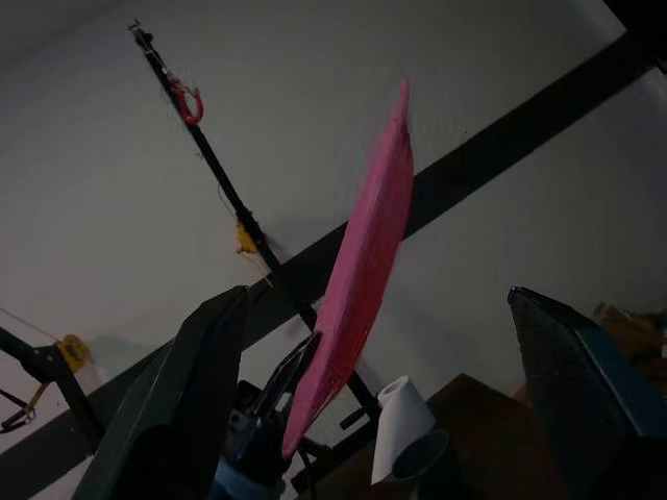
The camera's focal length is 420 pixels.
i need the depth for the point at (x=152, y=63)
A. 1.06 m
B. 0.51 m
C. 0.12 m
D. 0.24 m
A. 1.06 m
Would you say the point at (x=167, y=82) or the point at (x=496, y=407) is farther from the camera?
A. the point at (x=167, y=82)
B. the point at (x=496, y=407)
A. the point at (x=167, y=82)
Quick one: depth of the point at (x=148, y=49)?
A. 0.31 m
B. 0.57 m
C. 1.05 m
C. 1.05 m
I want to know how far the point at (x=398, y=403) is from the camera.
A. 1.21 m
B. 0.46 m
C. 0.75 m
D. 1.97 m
C. 0.75 m
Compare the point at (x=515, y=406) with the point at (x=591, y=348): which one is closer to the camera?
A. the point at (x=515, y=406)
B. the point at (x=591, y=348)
B. the point at (x=591, y=348)
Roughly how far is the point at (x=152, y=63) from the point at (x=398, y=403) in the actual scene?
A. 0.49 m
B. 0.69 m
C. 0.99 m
C. 0.99 m
